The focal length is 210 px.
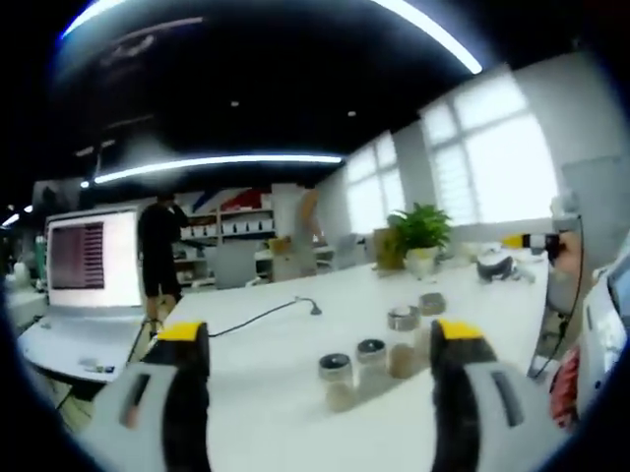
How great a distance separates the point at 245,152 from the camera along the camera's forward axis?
3500mm

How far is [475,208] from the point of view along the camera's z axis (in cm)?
193.3

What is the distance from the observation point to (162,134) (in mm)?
2032

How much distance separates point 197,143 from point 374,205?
3.37 metres

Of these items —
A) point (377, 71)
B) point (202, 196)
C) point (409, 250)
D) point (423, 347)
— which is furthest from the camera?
point (202, 196)

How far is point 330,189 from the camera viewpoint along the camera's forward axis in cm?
544.2

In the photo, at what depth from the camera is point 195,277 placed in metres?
4.40

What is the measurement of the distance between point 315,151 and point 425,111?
234.4 cm

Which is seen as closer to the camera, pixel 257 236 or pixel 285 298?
pixel 285 298

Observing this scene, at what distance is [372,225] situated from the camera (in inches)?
154.36

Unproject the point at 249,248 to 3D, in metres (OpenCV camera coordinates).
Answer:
(-0.681, 0.138, 1.878)

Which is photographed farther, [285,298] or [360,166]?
[360,166]

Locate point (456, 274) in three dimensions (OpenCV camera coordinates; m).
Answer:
(0.633, 0.192, 0.799)

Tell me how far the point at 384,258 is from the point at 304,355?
0.90 metres

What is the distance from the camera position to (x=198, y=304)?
765 mm

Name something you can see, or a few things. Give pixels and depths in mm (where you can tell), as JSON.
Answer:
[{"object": "potted plant", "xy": [421, 231], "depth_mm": 947}, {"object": "black cable", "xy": [266, 315]}, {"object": "open laptop", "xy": [94, 258]}]

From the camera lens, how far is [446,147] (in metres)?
2.19

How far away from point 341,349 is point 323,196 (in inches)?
223.21
